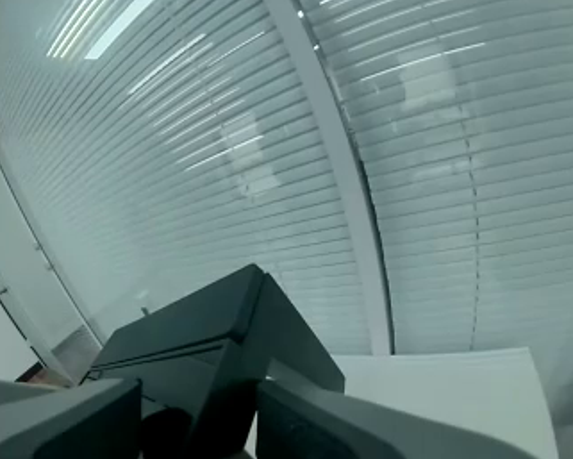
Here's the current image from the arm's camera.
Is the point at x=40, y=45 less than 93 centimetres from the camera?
yep
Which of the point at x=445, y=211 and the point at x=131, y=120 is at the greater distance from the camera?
the point at x=131, y=120
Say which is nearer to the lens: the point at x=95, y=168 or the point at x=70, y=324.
the point at x=95, y=168
